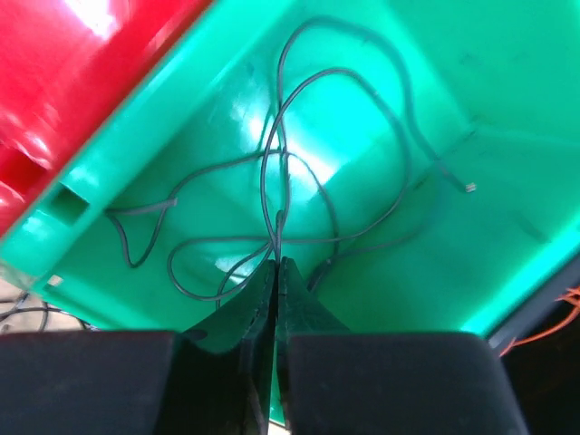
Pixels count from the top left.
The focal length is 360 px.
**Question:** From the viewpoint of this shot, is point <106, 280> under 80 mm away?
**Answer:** No

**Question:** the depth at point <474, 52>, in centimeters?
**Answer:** 12.6

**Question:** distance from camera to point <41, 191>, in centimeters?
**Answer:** 7.4

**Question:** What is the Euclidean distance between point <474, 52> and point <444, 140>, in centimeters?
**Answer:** 4.9

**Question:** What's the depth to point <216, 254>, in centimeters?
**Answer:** 16.6

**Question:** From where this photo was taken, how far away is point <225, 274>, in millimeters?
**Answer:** 171

